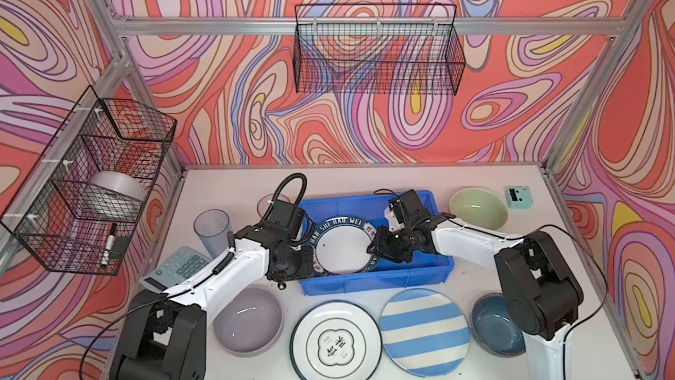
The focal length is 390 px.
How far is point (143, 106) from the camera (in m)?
0.842
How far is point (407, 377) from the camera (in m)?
0.820
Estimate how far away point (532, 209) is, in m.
1.134
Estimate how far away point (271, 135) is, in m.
1.194
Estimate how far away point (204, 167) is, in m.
1.271
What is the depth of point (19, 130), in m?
0.666
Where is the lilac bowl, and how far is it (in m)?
(252, 324), 0.869 m
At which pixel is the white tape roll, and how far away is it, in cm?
(109, 193), 70.7 cm
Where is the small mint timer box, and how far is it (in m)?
(520, 197), 1.135 m
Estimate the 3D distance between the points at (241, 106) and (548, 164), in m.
0.988
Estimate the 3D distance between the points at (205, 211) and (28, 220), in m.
0.356
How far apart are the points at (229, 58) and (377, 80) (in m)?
0.393
